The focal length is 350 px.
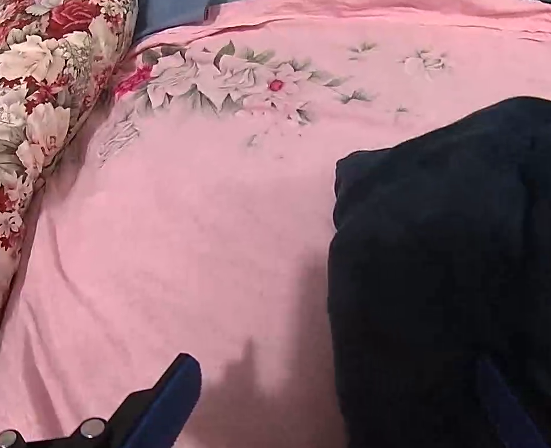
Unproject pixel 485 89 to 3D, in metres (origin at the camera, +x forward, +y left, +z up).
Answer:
(0.257, -0.180, 0.126)

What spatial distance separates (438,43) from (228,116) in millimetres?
234

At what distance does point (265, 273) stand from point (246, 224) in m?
0.038

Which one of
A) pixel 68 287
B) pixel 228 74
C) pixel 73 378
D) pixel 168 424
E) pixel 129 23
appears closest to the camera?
pixel 168 424

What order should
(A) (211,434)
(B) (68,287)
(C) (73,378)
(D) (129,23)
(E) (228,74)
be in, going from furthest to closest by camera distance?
(D) (129,23) → (E) (228,74) → (B) (68,287) → (C) (73,378) → (A) (211,434)

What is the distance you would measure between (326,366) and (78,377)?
146 mm

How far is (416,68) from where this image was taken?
0.288m

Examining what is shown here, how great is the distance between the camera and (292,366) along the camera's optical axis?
0.508ft

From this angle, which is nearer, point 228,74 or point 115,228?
point 115,228

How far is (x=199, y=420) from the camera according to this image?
0.477ft

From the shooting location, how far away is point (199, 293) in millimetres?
191

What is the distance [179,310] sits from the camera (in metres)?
0.187

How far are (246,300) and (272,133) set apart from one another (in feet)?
0.445

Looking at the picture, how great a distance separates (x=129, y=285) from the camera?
0.205 metres

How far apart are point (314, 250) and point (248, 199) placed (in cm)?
6.0

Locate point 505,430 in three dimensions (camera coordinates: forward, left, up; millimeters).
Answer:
(66, -59, -54)

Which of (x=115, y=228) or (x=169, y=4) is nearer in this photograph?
(x=115, y=228)

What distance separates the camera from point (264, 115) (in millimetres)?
278

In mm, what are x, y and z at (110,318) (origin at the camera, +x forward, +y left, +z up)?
(192, 103, -54)

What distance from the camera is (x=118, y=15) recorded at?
0.349 meters

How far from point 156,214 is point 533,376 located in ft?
0.758

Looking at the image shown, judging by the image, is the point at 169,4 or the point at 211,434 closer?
the point at 211,434

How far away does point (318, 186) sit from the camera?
22.1cm
